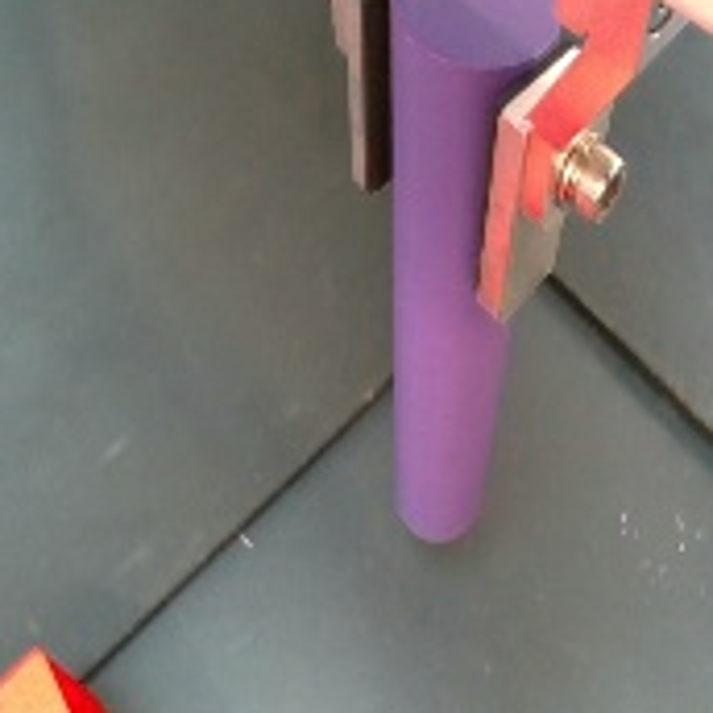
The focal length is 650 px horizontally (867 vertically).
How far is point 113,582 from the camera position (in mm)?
261

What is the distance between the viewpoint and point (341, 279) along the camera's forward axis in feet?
0.97

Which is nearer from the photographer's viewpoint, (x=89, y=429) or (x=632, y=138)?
(x=89, y=429)

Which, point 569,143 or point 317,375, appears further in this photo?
point 317,375

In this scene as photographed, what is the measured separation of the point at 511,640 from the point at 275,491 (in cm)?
11.1

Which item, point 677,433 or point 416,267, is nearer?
point 416,267

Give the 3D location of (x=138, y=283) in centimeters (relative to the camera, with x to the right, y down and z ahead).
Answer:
(-8.4, -2.1, 25.8)

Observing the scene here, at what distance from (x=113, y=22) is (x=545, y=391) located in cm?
22.0

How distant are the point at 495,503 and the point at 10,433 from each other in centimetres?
19.3

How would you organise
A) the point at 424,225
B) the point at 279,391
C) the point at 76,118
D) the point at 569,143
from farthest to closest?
the point at 279,391, the point at 76,118, the point at 424,225, the point at 569,143

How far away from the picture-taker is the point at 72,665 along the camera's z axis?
0.26 meters

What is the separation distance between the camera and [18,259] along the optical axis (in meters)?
0.24

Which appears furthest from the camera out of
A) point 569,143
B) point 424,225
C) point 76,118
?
point 76,118

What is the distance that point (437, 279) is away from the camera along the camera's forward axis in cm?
16.0

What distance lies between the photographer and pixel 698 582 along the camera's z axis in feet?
0.86

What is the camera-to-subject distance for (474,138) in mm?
131

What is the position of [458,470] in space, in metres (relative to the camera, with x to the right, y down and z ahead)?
(0.034, 0.028, 0.215)

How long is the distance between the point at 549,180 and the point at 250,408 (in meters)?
0.19

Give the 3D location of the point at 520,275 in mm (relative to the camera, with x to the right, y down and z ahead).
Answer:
(37, -14, 144)

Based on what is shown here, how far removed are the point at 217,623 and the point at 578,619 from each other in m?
0.15

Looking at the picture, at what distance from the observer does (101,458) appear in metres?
0.26

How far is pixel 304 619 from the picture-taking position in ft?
0.89

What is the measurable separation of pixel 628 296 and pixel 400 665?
167mm
